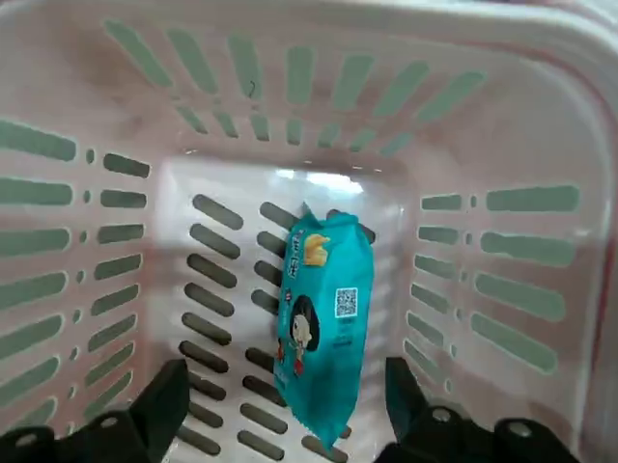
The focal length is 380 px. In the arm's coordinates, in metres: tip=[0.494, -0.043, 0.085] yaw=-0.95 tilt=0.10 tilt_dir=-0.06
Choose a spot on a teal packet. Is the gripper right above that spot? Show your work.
Teal packet: pixel (323, 318)
Spot straight below the gripper: (289, 331)
Gap right in the image ~ 0.018 m
Gap up in the image ~ 0.011 m
Image right, in the arm's axes = (cos(yaw), sin(yaw)) = (cos(-0.95), sin(-0.95)) = (0.582, -0.813)
Image up, in the arm's axes = (-sin(yaw), cos(yaw)) = (0.813, 0.582)
Move = gap right * image right + gap up * image up = 0.018 * (0.582, -0.813) + 0.011 * (0.813, 0.582) = (0.019, -0.008) m
Target = tip + move = (0.494, -0.043) + (0.019, -0.008) = (0.513, -0.051) m
Distance to move = sqrt(0.019**2 + (-0.008)**2) = 0.021 m
Lined up (within 0.02 m)? 0.021 >= 0.02, so no
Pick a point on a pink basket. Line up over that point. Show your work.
Pink basket: pixel (503, 125)
Spot straight below the gripper: (289, 331)
Gap right in the image ~ 0.073 m
Gap up in the image ~ 0.090 m
Image right, in the arm's axes = (cos(yaw), sin(yaw)) = (cos(-0.95), sin(-0.95)) = (0.582, -0.813)
Image up, in the arm's axes = (-sin(yaw), cos(yaw)) = (0.813, 0.582)
Move = gap right * image right + gap up * image up = 0.073 * (0.582, -0.813) + 0.090 * (0.813, 0.582) = (0.116, -0.007) m
Target = tip + move = (0.494, -0.043) + (0.116, -0.007) = (0.610, -0.050) m
Distance to move = sqrt(0.116**2 + (-0.007)**2) = 0.116 m
Lined up before moving (within 0.02 m)? 0.116 >= 0.02, so no
